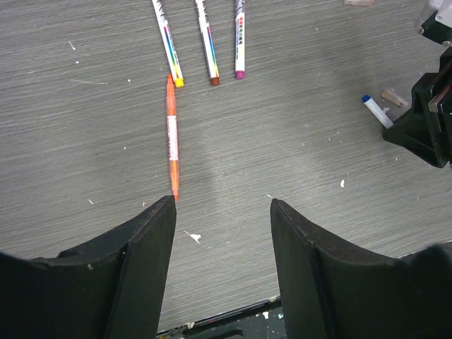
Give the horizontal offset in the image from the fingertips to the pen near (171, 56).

left by 5.6 centimeters

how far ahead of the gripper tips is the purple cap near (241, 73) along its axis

19.6 centimeters

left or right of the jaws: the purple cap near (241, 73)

right

